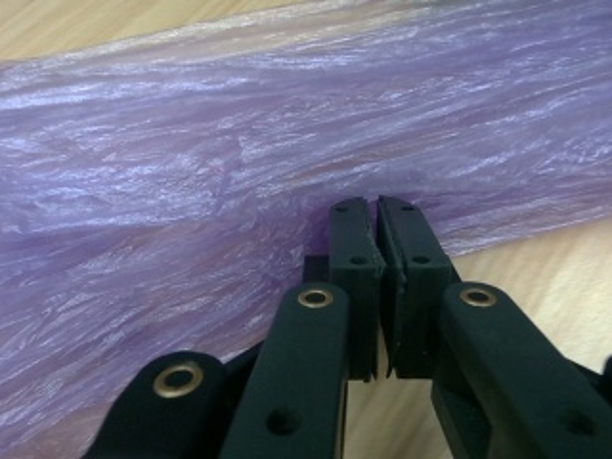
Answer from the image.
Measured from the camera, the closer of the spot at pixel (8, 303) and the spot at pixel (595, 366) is the spot at pixel (595, 366).
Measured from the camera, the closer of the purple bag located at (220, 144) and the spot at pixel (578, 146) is the spot at pixel (578, 146).
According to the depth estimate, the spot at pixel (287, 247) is eleven centimetres from the camera.
